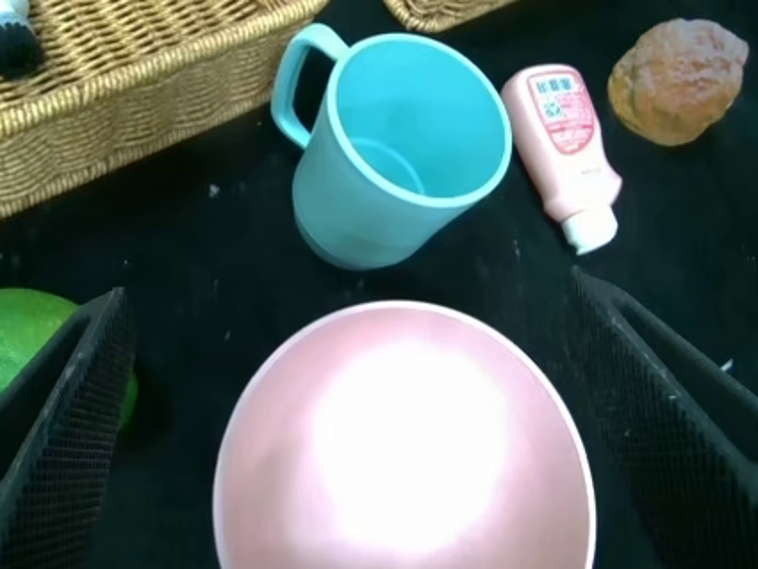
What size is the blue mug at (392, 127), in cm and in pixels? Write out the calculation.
True size ≈ 9.0 cm
Edges: (372, 38), (419, 247)
Size in the image = √((419 - 372)² + (247 - 38)²) = 214 px
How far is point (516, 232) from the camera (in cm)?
34.4
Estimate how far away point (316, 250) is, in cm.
29.8
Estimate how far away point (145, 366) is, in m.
0.271
